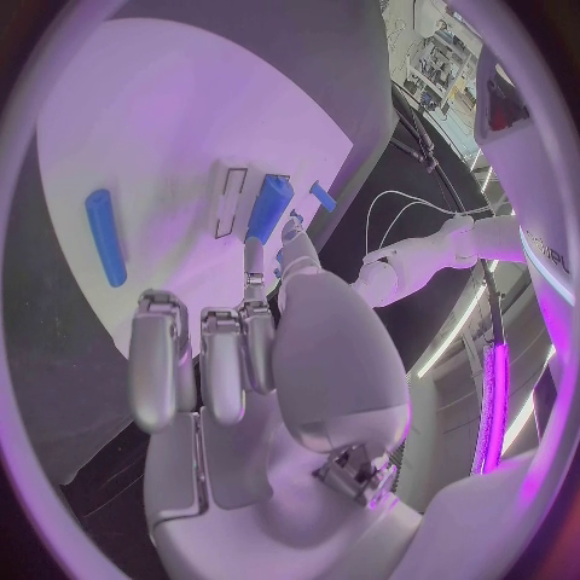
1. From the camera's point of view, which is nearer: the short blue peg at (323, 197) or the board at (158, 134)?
board
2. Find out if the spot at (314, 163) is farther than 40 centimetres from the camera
no
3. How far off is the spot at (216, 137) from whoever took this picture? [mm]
86
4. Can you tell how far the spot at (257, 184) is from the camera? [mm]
130
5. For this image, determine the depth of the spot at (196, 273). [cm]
16.3
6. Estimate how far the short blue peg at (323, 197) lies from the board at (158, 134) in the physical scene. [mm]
216
